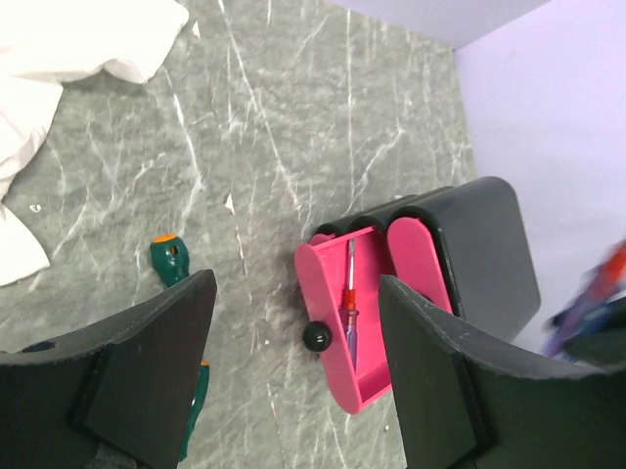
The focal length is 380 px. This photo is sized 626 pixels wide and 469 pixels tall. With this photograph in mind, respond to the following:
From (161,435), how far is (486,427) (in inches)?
3.16

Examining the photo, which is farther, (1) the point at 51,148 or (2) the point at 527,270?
(2) the point at 527,270

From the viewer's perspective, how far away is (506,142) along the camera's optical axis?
2.590ft

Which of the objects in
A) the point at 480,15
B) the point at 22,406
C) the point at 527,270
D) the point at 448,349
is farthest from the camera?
the point at 480,15

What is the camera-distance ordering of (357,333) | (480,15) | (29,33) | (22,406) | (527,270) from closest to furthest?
1. (22,406)
2. (29,33)
3. (357,333)
4. (527,270)
5. (480,15)

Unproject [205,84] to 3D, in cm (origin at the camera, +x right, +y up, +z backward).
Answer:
(-11.7, 16.9, -42.1)

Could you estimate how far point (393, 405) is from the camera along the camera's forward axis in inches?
21.90

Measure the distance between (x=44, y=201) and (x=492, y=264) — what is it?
428 mm

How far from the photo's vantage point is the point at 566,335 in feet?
0.814

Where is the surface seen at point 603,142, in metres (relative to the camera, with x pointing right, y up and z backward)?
(0.518, 0.169, -0.673)

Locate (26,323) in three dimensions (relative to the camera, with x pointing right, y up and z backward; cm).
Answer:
(-22.2, -6.8, -29.5)

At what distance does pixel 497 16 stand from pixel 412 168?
360 millimetres

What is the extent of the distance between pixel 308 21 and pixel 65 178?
1.283 ft

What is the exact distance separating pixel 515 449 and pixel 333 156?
501mm

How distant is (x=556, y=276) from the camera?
2.493 ft

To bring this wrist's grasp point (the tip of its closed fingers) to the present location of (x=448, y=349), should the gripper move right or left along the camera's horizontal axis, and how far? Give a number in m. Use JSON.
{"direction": "right", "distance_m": 0.034}

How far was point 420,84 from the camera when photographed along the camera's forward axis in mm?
710

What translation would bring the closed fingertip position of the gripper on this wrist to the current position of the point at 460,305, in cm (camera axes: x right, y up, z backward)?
(14.5, -4.7, -20.9)

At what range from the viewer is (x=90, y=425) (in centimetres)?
6.7

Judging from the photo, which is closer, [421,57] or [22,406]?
[22,406]

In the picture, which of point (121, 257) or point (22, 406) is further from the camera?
point (121, 257)

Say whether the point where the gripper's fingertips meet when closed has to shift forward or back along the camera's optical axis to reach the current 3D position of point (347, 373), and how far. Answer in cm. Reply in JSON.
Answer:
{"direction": "forward", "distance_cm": 22.1}

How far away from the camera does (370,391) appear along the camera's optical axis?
1.316 ft

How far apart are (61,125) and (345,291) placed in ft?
1.014

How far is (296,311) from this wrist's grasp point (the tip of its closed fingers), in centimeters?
32.3

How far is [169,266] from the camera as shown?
1.125ft

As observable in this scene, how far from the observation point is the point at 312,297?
385mm
